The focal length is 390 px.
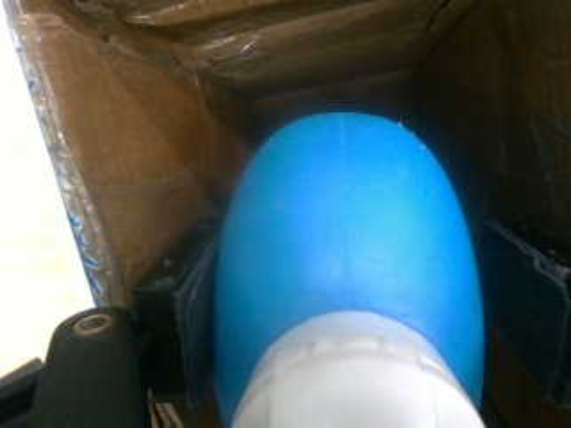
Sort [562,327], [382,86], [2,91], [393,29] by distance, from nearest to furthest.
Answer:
[562,327] < [393,29] < [382,86] < [2,91]

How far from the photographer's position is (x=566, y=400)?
0.215ft

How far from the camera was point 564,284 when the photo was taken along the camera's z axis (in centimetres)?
6.3

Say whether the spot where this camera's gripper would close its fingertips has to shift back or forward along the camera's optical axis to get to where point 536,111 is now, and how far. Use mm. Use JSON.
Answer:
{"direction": "back", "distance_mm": 21}

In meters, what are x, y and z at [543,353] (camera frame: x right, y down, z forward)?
(0.049, 0.027, 0.069)

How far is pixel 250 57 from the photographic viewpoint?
5.43 inches

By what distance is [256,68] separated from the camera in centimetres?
14.8

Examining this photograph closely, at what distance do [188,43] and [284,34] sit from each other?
3.0cm

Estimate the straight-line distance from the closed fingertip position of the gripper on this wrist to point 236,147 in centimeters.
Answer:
7.5

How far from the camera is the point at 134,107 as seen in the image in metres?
0.091

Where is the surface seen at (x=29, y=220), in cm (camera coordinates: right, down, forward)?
(-16.3, 0.4, 26.0)

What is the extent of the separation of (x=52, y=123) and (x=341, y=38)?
10.1 centimetres

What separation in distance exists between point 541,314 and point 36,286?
0.961 ft

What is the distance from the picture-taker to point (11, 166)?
0.840 feet

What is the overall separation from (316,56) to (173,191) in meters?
0.091

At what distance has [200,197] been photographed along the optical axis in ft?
0.340

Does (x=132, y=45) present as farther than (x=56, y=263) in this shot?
No

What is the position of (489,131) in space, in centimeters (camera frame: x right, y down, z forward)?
(6.5, -2.6, 11.7)

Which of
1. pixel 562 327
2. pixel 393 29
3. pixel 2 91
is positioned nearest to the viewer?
pixel 562 327

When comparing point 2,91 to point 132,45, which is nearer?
point 132,45

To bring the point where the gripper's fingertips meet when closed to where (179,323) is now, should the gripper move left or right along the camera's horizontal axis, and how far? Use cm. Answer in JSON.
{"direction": "left", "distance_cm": 3.8}

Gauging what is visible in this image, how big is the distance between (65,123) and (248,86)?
0.111 m

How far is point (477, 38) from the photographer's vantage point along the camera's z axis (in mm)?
118

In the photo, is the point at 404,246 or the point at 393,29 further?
the point at 393,29

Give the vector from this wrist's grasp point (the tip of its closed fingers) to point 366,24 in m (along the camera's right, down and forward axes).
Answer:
(0.006, -0.069, 0.013)

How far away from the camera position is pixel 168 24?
101 millimetres
